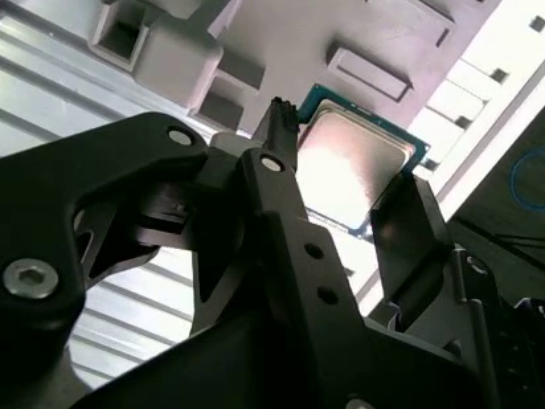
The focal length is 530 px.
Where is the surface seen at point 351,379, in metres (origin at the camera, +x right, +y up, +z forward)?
(0.011, -0.024, 0.071)

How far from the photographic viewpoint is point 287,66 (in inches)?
13.75

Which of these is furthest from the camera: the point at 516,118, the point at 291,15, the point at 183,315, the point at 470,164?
the point at 183,315

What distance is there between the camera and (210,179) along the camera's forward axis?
11.3 cm

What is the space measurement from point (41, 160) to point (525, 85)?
34.6cm

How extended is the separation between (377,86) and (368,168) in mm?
198

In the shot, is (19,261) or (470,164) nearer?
(19,261)

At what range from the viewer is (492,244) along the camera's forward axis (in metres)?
1.37

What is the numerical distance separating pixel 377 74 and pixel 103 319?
337mm

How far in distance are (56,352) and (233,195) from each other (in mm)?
52

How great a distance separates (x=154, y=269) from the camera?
1.519 ft

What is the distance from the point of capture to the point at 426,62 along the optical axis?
33.9 centimetres

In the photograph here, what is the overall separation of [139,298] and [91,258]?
39.8cm

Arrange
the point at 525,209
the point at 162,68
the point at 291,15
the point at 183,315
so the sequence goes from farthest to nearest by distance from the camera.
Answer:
the point at 525,209
the point at 183,315
the point at 291,15
the point at 162,68

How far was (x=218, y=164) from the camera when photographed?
118 millimetres

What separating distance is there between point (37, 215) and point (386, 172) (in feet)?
0.36

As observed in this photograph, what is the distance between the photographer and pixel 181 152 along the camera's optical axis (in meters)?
0.11

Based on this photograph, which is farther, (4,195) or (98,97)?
(98,97)

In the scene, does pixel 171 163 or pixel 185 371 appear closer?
pixel 185 371

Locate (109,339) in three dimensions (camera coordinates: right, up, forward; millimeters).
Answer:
(-156, -130, 514)

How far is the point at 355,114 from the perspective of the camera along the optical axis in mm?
157

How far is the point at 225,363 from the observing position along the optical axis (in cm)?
7.4

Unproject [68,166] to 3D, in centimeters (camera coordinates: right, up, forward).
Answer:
(-3.4, 0.6, 9.0)
